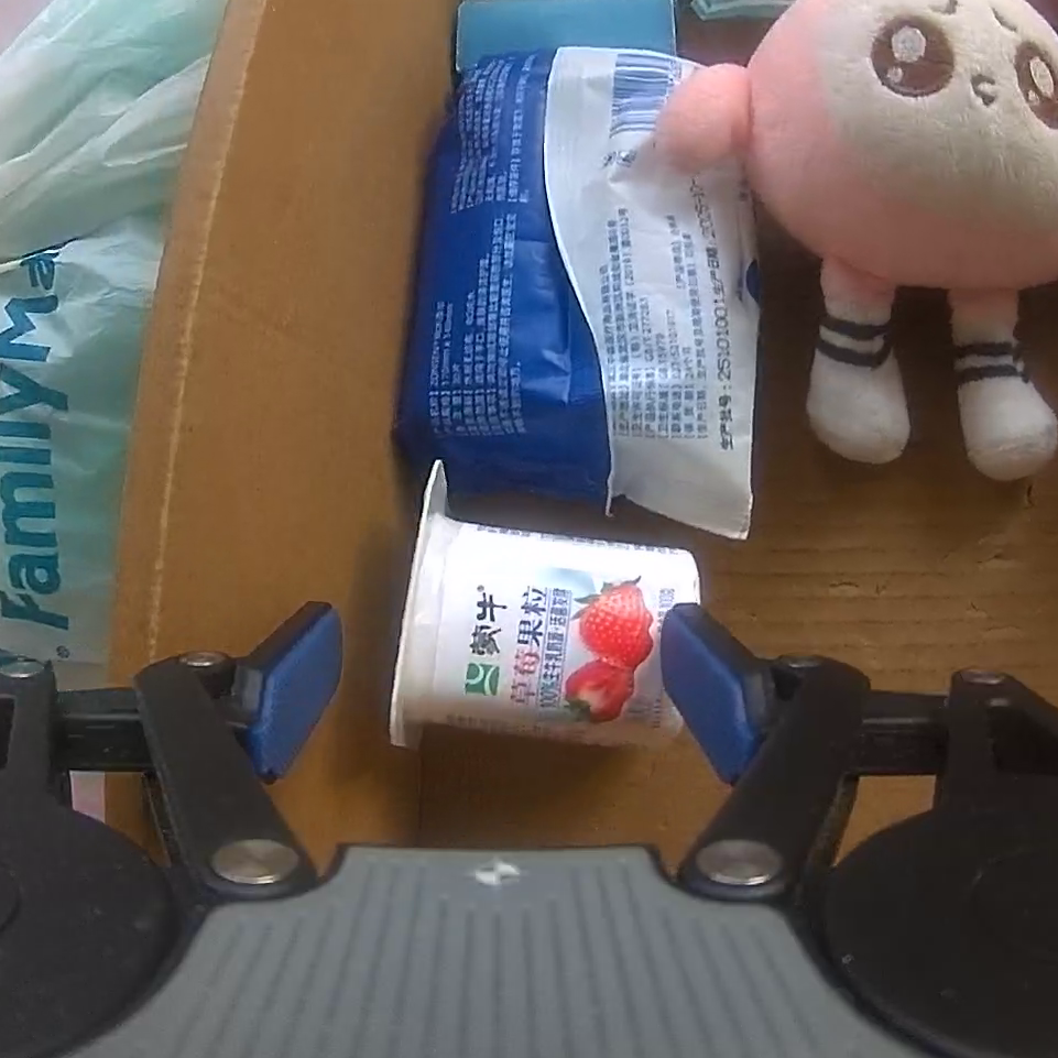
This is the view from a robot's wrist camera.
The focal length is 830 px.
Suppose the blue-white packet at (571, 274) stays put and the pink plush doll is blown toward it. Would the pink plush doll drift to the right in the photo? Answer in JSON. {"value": "no"}
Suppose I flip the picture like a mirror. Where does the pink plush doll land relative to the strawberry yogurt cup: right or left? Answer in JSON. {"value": "left"}
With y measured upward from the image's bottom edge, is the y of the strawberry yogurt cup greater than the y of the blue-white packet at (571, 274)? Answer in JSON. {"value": "no"}
